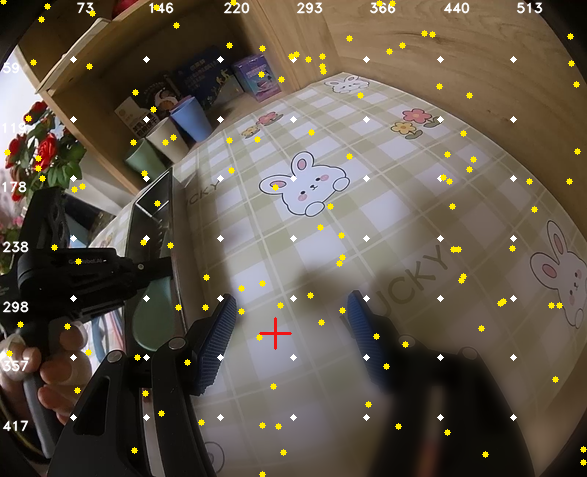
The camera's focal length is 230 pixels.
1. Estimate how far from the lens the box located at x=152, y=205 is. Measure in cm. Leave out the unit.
32.8
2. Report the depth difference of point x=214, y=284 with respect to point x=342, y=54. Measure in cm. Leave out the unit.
-13.6
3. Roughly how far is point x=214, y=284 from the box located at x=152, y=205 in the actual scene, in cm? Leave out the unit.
22.5
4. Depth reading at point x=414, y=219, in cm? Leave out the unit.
16.4
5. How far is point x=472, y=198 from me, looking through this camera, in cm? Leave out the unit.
14.9
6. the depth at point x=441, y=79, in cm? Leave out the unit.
18.6
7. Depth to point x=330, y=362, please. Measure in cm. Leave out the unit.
13.5
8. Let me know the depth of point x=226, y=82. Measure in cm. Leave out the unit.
54.8
